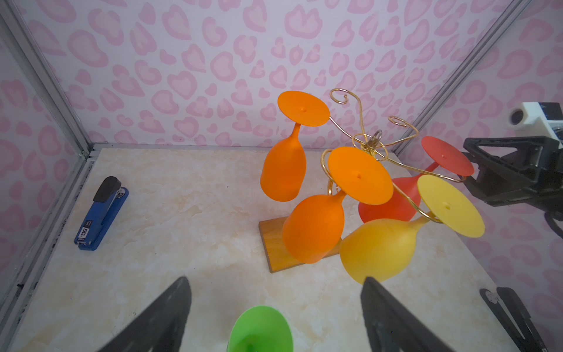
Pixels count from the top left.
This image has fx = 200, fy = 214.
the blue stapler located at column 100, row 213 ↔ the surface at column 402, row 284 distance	74 centimetres
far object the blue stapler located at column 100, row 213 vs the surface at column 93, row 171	the surface at column 93, row 171
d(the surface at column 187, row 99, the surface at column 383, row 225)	58 centimetres
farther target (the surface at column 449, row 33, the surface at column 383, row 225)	the surface at column 449, row 33
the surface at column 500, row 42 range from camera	60 centimetres
